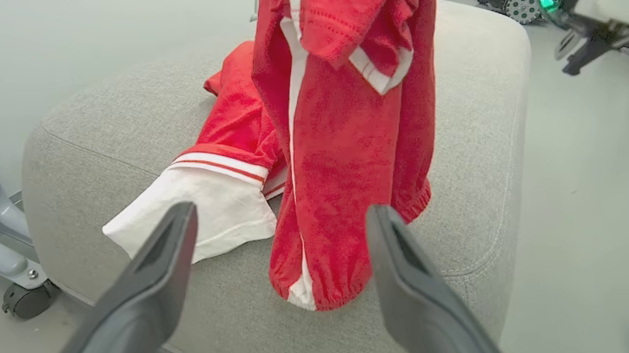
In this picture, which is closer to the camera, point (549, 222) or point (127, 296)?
point (127, 296)

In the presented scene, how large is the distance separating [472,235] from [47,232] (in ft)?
1.509

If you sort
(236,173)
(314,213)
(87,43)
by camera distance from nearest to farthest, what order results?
(314,213)
(236,173)
(87,43)

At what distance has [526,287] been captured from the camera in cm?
82.7

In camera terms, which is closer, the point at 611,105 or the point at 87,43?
the point at 87,43

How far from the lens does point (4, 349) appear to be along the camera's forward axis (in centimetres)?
54.5

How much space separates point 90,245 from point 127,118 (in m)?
0.146

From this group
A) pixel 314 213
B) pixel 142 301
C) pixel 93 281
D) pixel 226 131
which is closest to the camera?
pixel 142 301

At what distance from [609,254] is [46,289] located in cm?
109.1

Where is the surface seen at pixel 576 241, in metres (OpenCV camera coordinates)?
(0.570, 0.143, 0.971)

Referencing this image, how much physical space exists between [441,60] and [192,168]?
49.4cm

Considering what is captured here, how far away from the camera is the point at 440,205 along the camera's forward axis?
1.268 feet

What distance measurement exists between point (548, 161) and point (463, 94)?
32.47 inches

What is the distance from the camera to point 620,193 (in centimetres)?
117.1

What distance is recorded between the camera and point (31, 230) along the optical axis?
1.624ft

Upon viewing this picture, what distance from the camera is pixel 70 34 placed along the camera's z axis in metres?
0.742

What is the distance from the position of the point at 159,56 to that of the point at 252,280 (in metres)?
0.391

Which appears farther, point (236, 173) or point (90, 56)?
point (90, 56)

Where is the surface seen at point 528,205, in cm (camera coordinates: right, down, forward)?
(50.8, 6.8, 105.7)

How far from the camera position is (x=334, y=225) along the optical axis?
10.23 inches

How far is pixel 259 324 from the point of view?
0.380 meters

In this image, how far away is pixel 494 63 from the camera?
729 millimetres

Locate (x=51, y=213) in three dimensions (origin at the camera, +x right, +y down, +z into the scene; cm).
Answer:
(-29.6, 4.2, 45.1)
